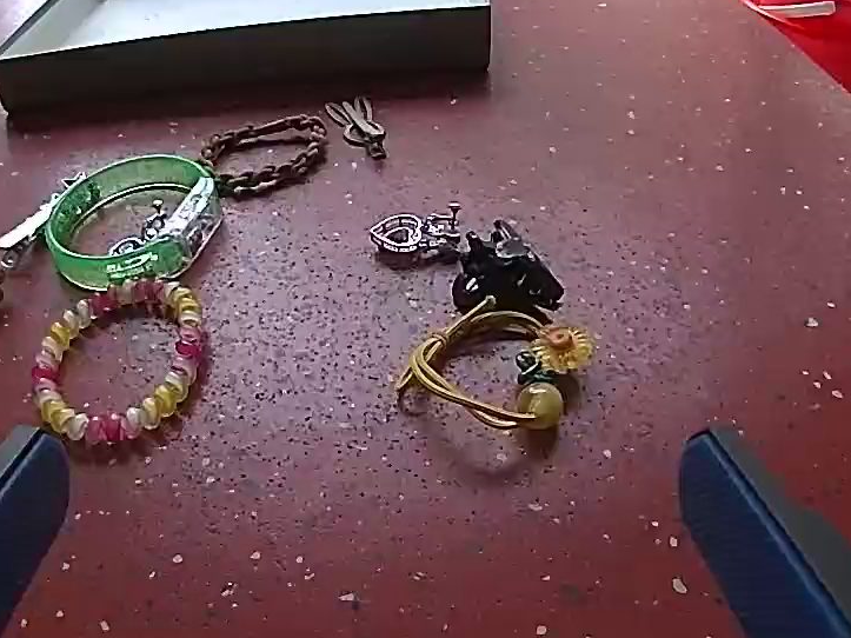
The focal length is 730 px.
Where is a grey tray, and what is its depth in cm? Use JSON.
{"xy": [260, 35], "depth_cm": 37.1}
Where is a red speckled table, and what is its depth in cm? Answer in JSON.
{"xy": [743, 247], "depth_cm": 25.6}
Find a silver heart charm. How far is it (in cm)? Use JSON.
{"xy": [407, 236], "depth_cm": 27.4}
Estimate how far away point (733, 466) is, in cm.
9.2
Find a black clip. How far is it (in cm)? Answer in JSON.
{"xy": [504, 273], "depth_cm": 23.5}
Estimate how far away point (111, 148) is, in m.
0.353
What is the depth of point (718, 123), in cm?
32.8
